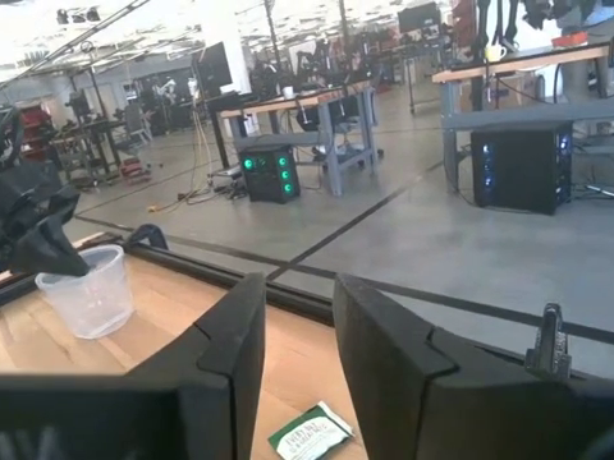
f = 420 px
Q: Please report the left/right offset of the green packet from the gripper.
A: Right 3.2 centimetres
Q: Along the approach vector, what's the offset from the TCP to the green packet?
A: About 13.3 centimetres
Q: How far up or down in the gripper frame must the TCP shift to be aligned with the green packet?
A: Down 18.6 centimetres
